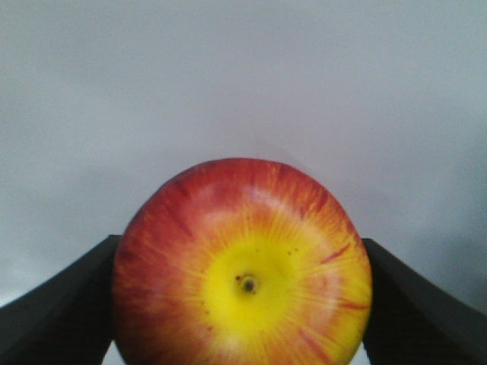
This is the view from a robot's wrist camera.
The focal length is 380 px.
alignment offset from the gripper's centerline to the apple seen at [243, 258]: Right 1 millimetre, up 18 millimetres.
